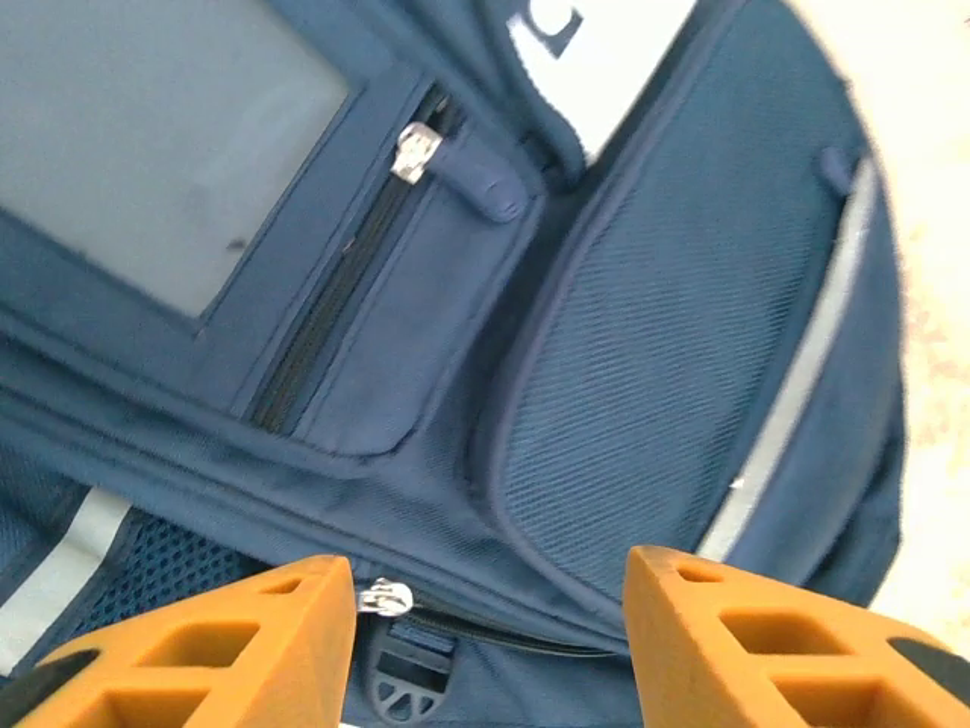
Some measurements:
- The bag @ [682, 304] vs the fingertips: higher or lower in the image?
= higher
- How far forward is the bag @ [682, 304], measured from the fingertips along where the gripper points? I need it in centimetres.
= 12.4
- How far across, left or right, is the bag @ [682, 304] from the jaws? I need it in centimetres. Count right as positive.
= 6.9
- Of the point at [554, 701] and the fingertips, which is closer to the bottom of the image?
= the point at [554, 701]
